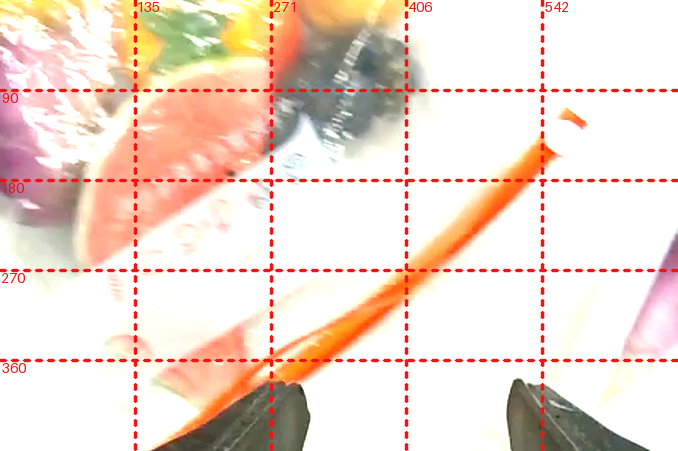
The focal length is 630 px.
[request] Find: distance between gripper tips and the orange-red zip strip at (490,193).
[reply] around 19.8cm
